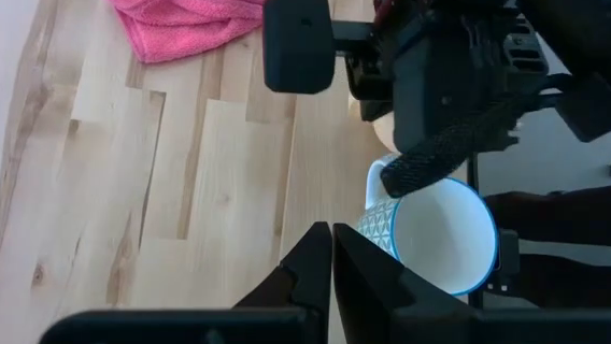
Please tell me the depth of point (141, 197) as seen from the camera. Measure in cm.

34.8 cm

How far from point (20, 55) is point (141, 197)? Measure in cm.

19.3 cm

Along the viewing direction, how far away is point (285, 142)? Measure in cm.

39.5 cm

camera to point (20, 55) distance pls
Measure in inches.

13.8 in

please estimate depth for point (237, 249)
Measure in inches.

14.1 in

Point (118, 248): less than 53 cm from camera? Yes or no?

yes

